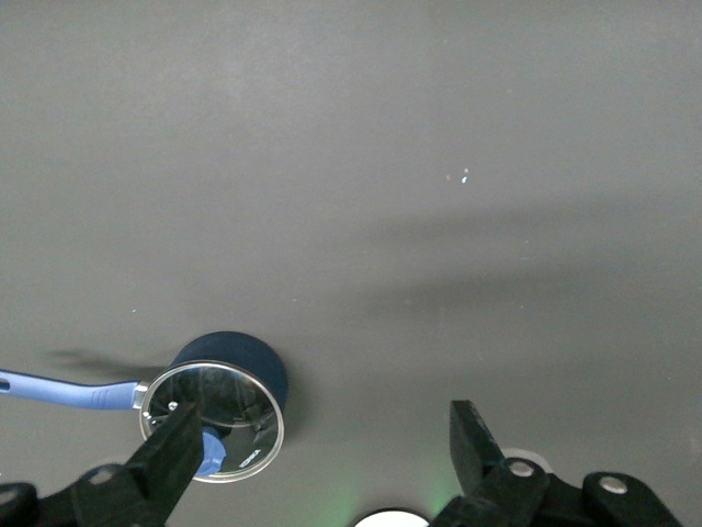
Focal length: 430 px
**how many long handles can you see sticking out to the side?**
There is one long handle.

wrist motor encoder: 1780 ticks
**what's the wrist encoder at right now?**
The wrist encoder reads 1780 ticks.

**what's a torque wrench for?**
It tightens a bolt or nut to a set torque.

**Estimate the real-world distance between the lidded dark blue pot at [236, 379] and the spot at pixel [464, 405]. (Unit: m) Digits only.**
0.40

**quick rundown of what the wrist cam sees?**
A dark blue pot with a clear lid and a lighter blue handle sits on a plain grey surface at the lower left. Black gripper fingers come in from the bottom edge, one of them overlapping the lid. Most of the surface is empty apart from some faint shadows and small specks.

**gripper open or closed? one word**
Open

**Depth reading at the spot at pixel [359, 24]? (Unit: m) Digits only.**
0.44

